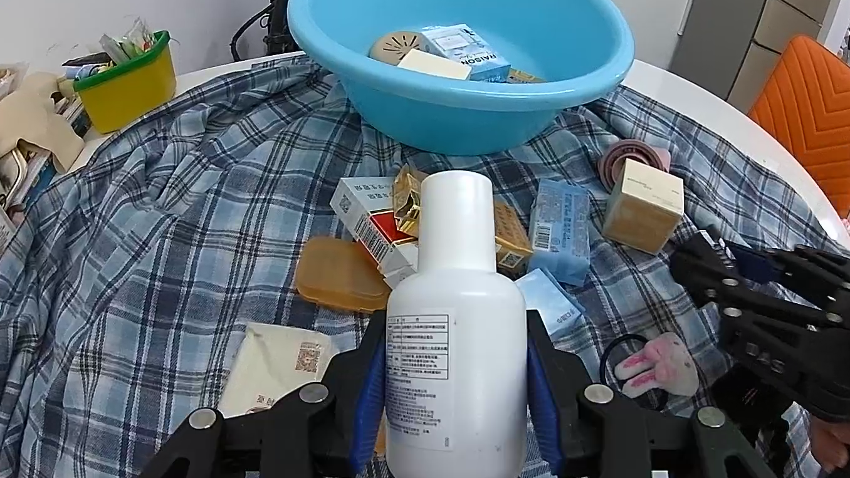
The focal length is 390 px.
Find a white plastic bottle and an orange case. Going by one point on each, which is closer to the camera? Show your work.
White plastic bottle: at (456, 337), depth ~ 9.3 cm
Orange case: at (336, 274), depth ~ 23.2 cm
Depths: 9.3 < 23.2
Closer to the camera: white plastic bottle
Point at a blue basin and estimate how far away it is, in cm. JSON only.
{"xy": [461, 119], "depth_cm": 28.3}
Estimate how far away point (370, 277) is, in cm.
23.5
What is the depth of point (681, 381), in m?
0.195
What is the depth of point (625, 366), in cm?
21.4
